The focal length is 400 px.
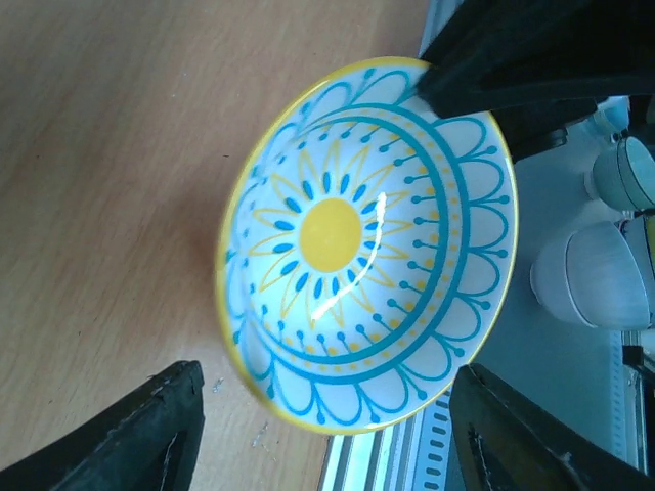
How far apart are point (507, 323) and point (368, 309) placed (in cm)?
32.8

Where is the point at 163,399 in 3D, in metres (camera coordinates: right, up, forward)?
(-0.032, -0.031, 0.078)

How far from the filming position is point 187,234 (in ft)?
0.843

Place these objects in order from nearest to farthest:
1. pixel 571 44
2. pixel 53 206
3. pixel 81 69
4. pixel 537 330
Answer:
pixel 571 44 < pixel 53 206 < pixel 81 69 < pixel 537 330

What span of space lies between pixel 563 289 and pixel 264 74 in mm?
378

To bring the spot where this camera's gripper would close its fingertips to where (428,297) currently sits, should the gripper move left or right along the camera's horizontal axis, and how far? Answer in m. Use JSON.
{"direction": "right", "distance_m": 0.045}

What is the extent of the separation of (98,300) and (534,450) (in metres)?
0.224

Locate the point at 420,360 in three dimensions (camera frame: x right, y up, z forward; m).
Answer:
(0.038, -0.047, 0.160)

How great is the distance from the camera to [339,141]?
0.489 feet

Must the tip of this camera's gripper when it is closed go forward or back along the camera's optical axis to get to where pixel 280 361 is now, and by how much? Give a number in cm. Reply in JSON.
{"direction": "forward", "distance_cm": 4.4}

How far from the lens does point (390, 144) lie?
155 millimetres

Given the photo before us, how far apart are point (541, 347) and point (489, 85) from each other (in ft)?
1.456

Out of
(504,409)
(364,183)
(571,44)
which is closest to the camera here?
(504,409)

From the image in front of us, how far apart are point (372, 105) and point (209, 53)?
20.6 cm

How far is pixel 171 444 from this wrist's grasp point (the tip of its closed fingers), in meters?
0.036

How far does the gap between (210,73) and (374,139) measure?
7.39 inches

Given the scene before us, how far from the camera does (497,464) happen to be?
0.078m

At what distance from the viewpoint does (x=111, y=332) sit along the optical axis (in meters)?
0.221

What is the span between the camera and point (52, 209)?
0.215 m

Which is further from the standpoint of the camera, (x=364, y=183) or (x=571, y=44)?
(x=364, y=183)

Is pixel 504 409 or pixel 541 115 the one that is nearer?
pixel 504 409

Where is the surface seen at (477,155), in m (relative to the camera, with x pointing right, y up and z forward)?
(0.058, 0.033, 0.151)

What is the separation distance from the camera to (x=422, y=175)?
0.165 m

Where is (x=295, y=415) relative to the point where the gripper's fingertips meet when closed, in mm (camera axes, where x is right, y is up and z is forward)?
(-9, -18, 24)

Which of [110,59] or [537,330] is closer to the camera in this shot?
[110,59]

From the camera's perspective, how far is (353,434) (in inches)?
5.21

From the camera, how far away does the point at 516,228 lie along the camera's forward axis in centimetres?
15.7
